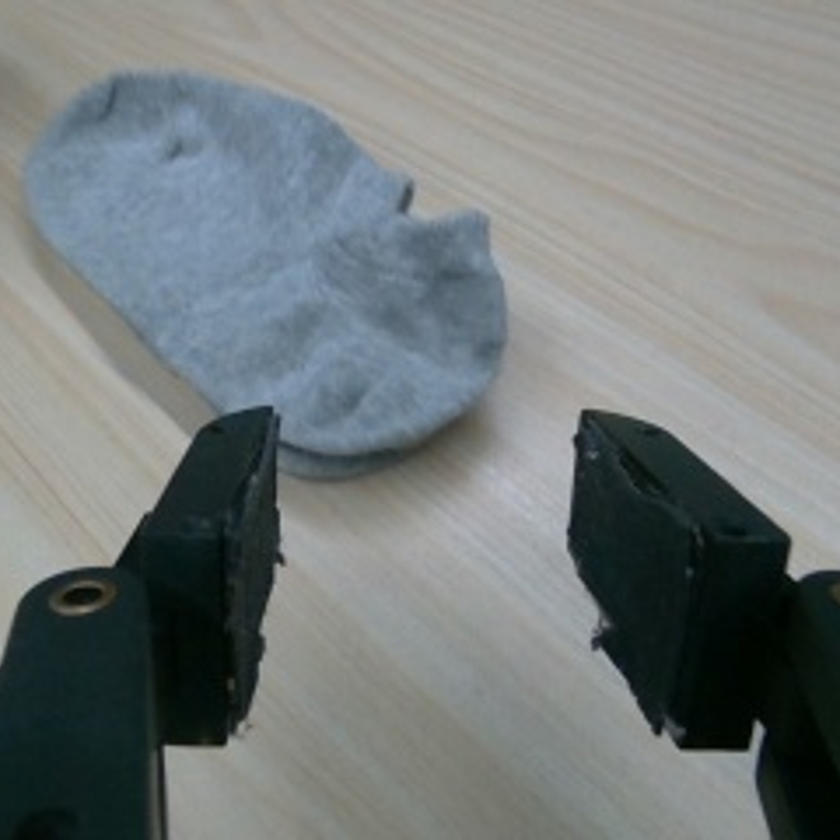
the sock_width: 4 in
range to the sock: 8 in
